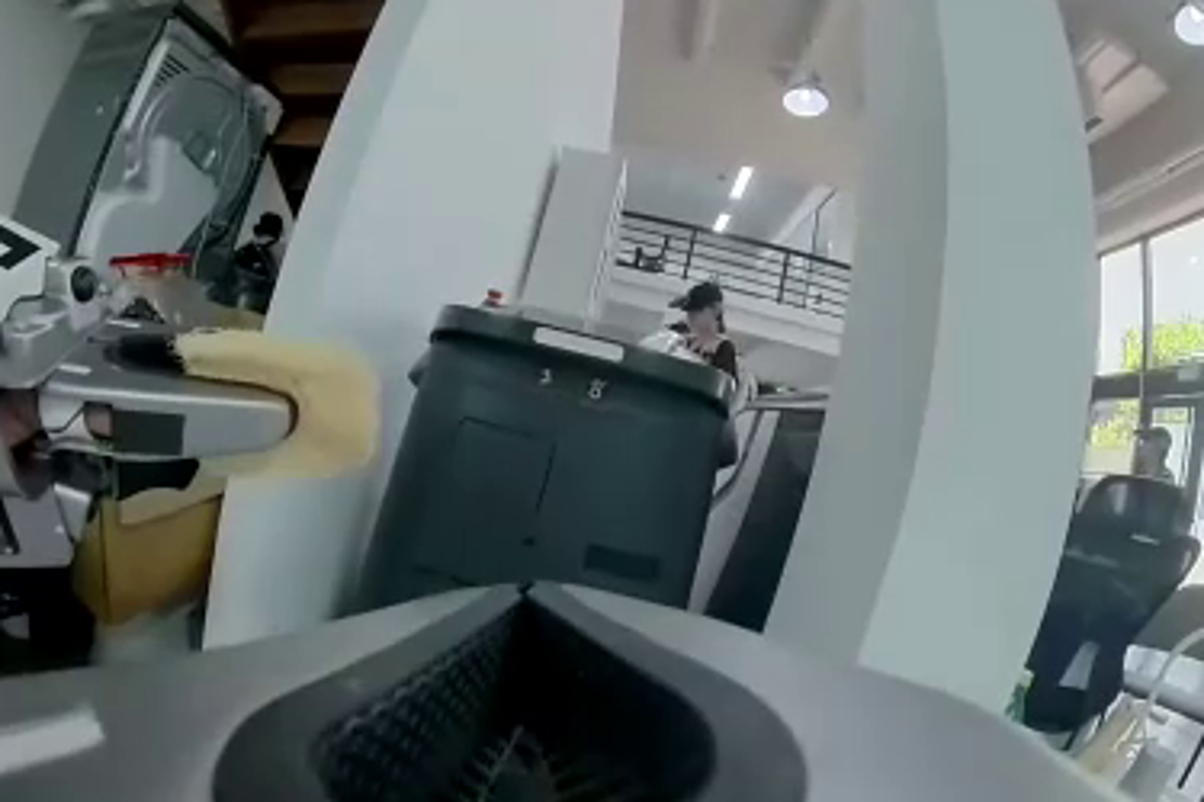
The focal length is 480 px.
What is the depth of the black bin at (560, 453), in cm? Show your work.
Physical size: about 50.9 cm
Opposite edges: (400, 446), (700, 529)
Apparent size = sqrt((700 - 400)^2 + (529 - 446)^2) = 311 px
Depth = focal length * physical size / apparent size = 480 * 50.9 / 311 = 78.6 cm
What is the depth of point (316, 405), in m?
0.214
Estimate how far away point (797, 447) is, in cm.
89.5
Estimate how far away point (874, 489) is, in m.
0.414
